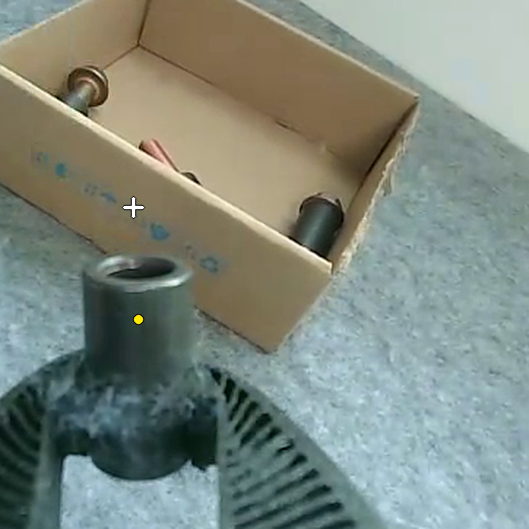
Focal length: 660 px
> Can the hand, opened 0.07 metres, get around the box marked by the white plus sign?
No
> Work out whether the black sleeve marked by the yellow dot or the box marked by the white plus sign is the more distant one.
The box
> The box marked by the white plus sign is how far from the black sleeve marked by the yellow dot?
About 0.142 metres
